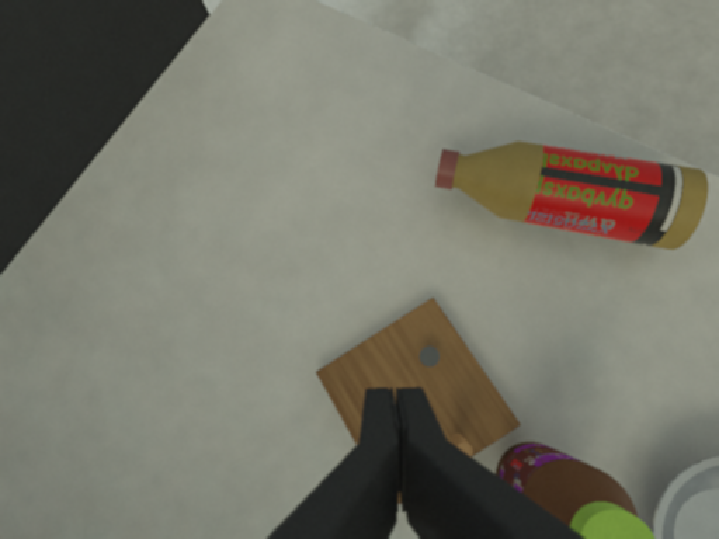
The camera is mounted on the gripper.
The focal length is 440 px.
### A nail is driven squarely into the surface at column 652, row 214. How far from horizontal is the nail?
About 51°

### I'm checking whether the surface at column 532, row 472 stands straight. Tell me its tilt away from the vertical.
About 0°

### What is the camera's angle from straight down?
About 17°

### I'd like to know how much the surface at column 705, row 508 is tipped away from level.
About 0°

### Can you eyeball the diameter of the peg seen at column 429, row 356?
About 14 millimeters

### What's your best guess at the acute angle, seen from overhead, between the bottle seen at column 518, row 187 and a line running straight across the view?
About 15°

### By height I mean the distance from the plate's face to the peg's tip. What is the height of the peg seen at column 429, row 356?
About 11 millimeters

